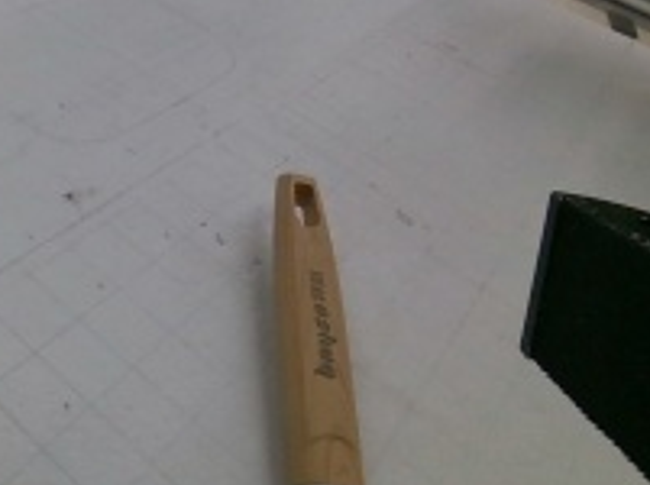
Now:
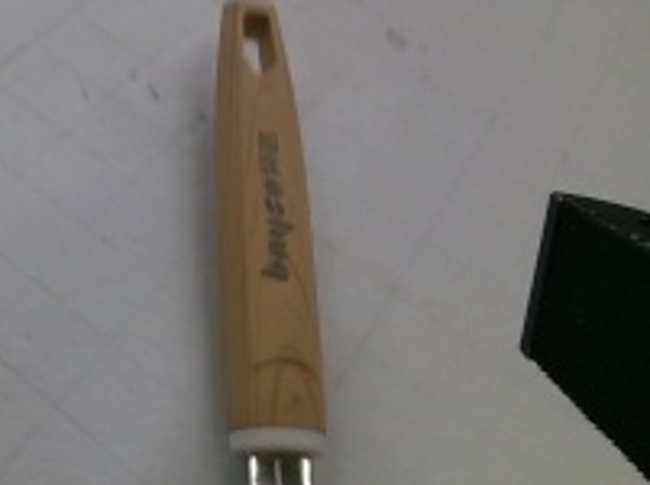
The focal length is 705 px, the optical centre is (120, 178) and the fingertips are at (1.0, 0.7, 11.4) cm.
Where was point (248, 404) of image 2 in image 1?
[306, 468]
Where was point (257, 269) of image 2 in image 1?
[311, 369]
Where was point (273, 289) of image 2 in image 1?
[323, 384]
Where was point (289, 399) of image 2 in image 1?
[338, 466]
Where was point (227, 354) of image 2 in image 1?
[286, 434]
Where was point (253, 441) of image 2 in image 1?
out of view
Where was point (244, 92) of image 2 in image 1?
[297, 239]
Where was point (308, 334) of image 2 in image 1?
[351, 420]
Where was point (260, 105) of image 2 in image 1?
[310, 250]
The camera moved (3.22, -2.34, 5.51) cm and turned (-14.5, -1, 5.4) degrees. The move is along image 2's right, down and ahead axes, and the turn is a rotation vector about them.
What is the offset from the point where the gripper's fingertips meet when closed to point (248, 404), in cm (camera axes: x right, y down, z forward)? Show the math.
Match in image 1: (306, 468)
Lens distortion: small
With the camera's turn undone = (306, 468) rotated by (14.5, 1, -5.4) degrees = (324, 259)
Shift in y = 259 - 404 = -145 px
Pixels from centre = 259 - 178 = 81 px
Depth = (focal length · move down - pixels from centre · move ahead) / shift = (705 · (-2.34) - 81 · 5.51) / (-145) = (-1649.7 - 446.31) / (-145) = -2096.01 / (-145) = 14.5 cm
Right of the camera = (x - centre x) · depth / focal length = (248 - 120) · 14.5 / 705 = 2.6 cm
Down from the camera = (y - centre y) · depth / focal length = (404 - 178) · 14.5 / 705 = 4.6 cm
From the fingertips = (right, down, depth) - fingertips = (2.6, 4.6, 14.5) - (1.0, 0.7, 11.4) = (1.6, 3.9, 3.1) cm
Between the fingers? no
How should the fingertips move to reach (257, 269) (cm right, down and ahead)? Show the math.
Match in image 1: (311, 369)
Lens distortion: small
With the camera's turn undone = (311, 369) rotated by (14.5, 1, -5.4) degrees = (326, 168)
Shift in y = 168 - 269 = -101 px
Pixels from centre = 168 - 178 = -10 px
Depth = (focal length · move down - pixels from centre · move ahead) / shift = (705 · (-2.34) - (-10) · 5.51) / (-101) = (-1649.7 - (-55.1)) / (-101) = -1594.6 / (-101) = 15.8 cm
Right of the camera = (x - centre x) · depth / focal length = (257 - 120) · 15.8 / 705 = 3.1 cm
Down from the camera = (y - centre y) · depth / focal length = (269 - 178) · 15.8 / 705 = 2.0 cm
From the fingertips = (right, down, depth) - fingertips = (3.1, 2.0, 15.8) - (1.0, 0.7, 11.4) = (2.1, 1.3, 4.4) cm
Between the fingers? no
